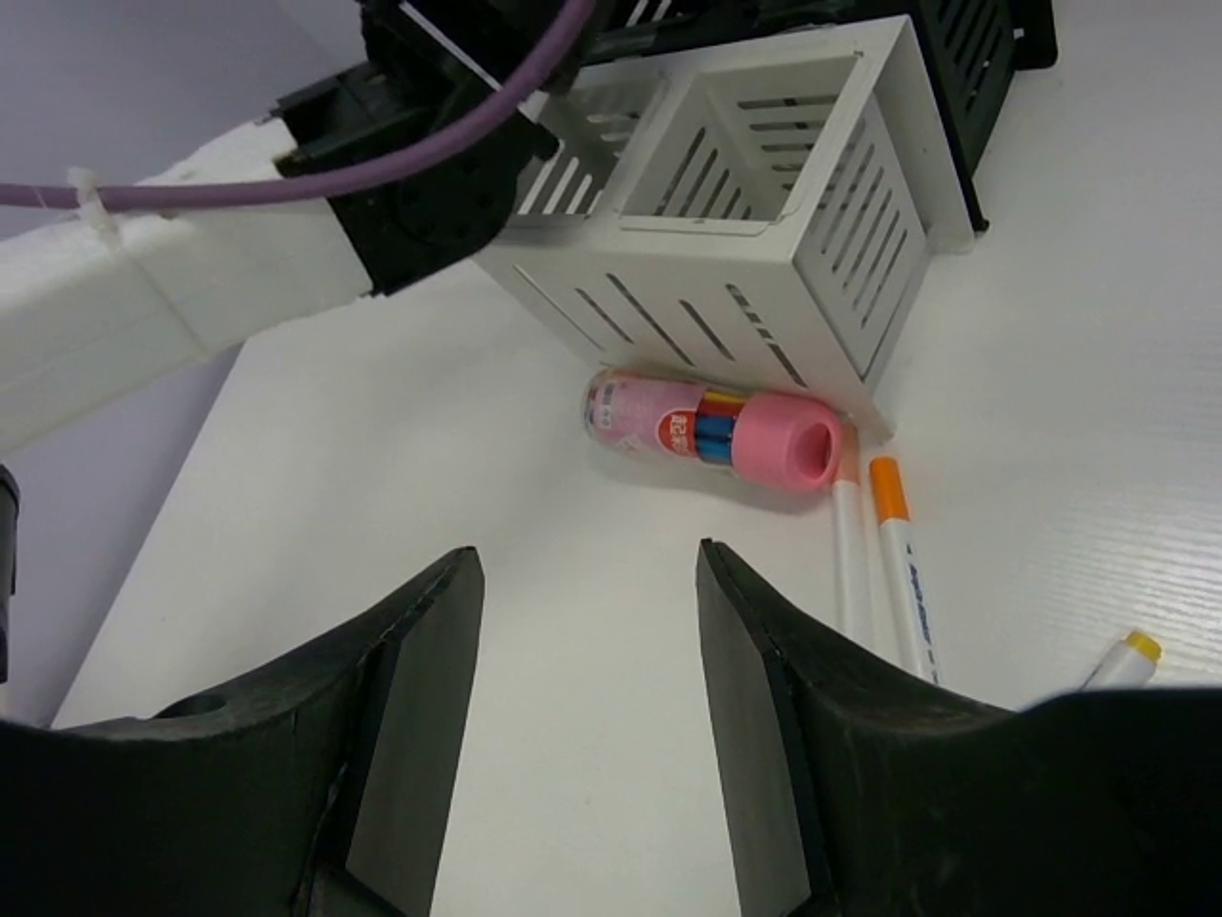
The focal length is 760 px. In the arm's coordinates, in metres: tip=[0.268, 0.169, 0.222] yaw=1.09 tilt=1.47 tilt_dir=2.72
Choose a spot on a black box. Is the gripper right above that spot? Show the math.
Black box: pixel (978, 58)
Going straight down, the gripper lands at: (887, 749)
Offset right in the picture ≈ 0.117 m
Offset up in the picture ≈ 0.260 m
Picture right, in the arm's axes = (cos(yaw), sin(yaw)) = (cos(1.09), sin(1.09)) = (0.462, 0.887)
Picture up, in the arm's axes = (-sin(yaw), cos(yaw)) = (-0.887, 0.462)
Move = offset right × picture right + offset up × picture up = 0.117 × (0.462, 0.887) + 0.260 × (-0.887, 0.462) = (-0.177, 0.224) m
New position = tip + move = (0.268, 0.169) + (-0.177, 0.224) = (0.091, 0.393) m
Length of the move = √((-0.177)² + 0.224²) = 0.285 m
Lined up (within 0.02 m)? 0.285 ≥ 0.02, so no
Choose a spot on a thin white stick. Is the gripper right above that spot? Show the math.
Thin white stick: pixel (846, 554)
Going straight down, the gripper lands at: (887, 749)
Offset right in the picture ≈ 0.002 m
Offset up in the picture ≈ 0.078 m
Picture right, in the arm's axes = (cos(yaw), sin(yaw)) = (cos(1.09), sin(1.09)) = (0.462, 0.887)
Picture up, in the arm's axes = (-sin(yaw), cos(yaw)) = (-0.887, 0.462)
Move = offset right × picture right + offset up × picture up = 0.002 × (0.462, 0.887) + 0.078 × (-0.887, 0.462) = (-0.068, 0.038) m
New position = tip + move = (0.268, 0.169) + (-0.068, 0.038) = (0.200, 0.207) m
Length of the move = √((-0.068)² + 0.038²) = 0.078 m
Lined up (within 0.02 m)? 0.078 ≥ 0.02, so no
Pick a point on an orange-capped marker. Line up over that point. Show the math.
Orange-capped marker: pixel (894, 545)
Going straight down, the gripper lands at: (887, 749)
Offset right in the picture ≈ 0.022 m
Offset up in the picture ≈ 0.076 m
Picture right, in the arm's axes = (cos(yaw), sin(yaw)) = (cos(1.09), sin(1.09)) = (0.462, 0.887)
Picture up, in the arm's axes = (-sin(yaw), cos(yaw)) = (-0.887, 0.462)
Move = offset right × picture right + offset up × picture up = 0.022 × (0.462, 0.887) + 0.076 × (-0.887, 0.462) = (-0.057, 0.055) m
New position = tip + move = (0.268, 0.169) + (-0.057, 0.055) = (0.211, 0.224) m
Length of the move = √((-0.057)² + 0.055²) = 0.079 m
Lined up already (within 0.02 m)? 0.079 ≥ 0.02, so no
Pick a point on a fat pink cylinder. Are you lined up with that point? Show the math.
Fat pink cylinder: pixel (716, 430)
Going straight down, the gripper lands at: (887, 749)
Offset right in the picture ≈ -0.036 m
Offset up in the picture ≈ 0.137 m
Picture right, in the arm's axes = (cos(yaw), sin(yaw)) = (cos(1.09), sin(1.09)) = (0.462, 0.887)
Picture up, in the arm's axes = (-sin(yaw), cos(yaw)) = (-0.887, 0.462)
Move = offset right × picture right + offset up × picture up = -0.036 × (0.462, 0.887) + 0.137 × (-0.887, 0.462) = (-0.138, 0.031) m
New position = tip + move = (0.268, 0.169) + (-0.138, 0.031) = (0.130, 0.200) m
Length of the move = √((-0.138)² + 0.031²) = 0.141 m
Lined up (within 0.02 m)? 0.141 ≥ 0.02, so no
